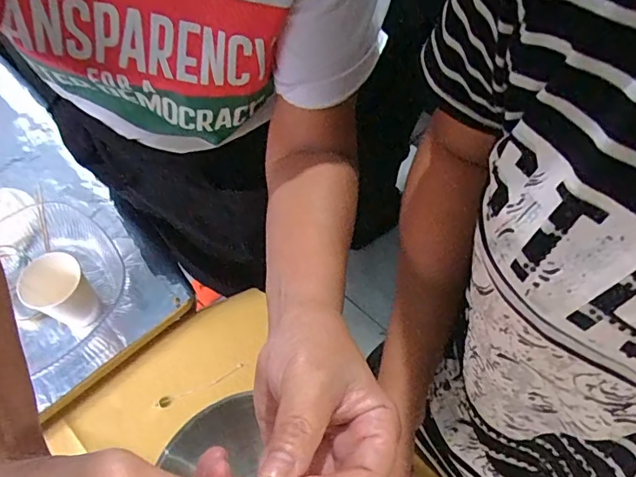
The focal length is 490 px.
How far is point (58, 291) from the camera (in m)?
0.593
